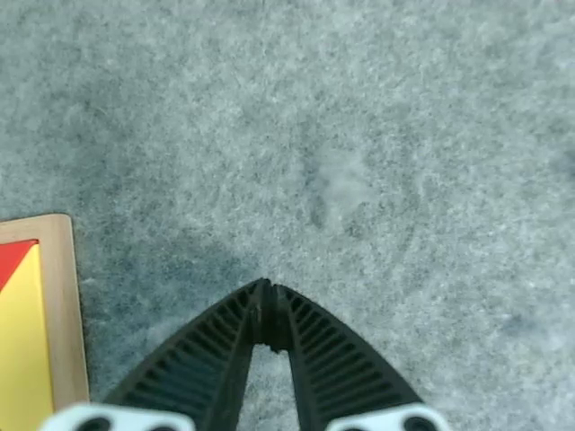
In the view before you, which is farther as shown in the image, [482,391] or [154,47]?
[154,47]

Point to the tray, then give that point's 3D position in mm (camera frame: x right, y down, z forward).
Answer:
[66,306], at (-94, 37, 165)

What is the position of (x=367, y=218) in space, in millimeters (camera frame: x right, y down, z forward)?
(27, 1, 156)

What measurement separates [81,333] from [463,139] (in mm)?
171

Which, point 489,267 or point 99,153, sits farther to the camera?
point 99,153

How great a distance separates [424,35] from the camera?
0.157 m

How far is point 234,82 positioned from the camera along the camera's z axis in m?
0.168

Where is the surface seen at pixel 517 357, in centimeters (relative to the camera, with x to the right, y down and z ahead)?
(7.8, 5.1, 14.5)

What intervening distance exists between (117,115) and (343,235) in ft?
0.360

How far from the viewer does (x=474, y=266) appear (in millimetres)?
149

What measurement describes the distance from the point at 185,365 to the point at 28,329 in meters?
0.112

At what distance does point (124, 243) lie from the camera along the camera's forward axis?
170mm

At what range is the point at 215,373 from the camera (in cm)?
8.9

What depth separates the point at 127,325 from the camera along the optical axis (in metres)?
0.167

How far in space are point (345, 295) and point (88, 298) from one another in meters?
0.107

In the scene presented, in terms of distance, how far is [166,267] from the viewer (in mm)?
166

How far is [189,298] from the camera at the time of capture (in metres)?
0.164

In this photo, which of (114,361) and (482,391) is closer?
(482,391)
